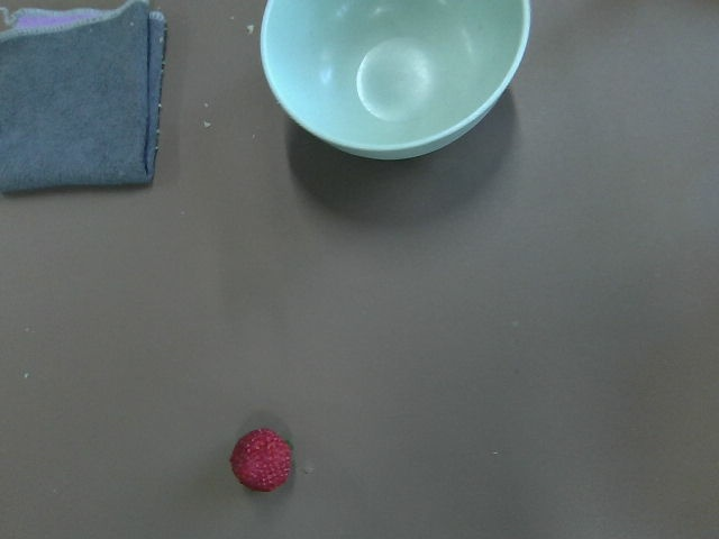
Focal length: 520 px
What depth would a depth sensor at the camera report for the point at 680,157? In cm, please.
27.6 cm

Range to the point at 334,318? In cm, please.
29.6 cm

Tell me the distance from the viewpoint to the point at 171,402. In cm, please.
30.5 cm

If I'm looking through this camera, how far away is the point at 167,230? In cm, please.
32.5 cm

What's the range from the camera to the point at 136,395? In cm, please.
31.0 cm

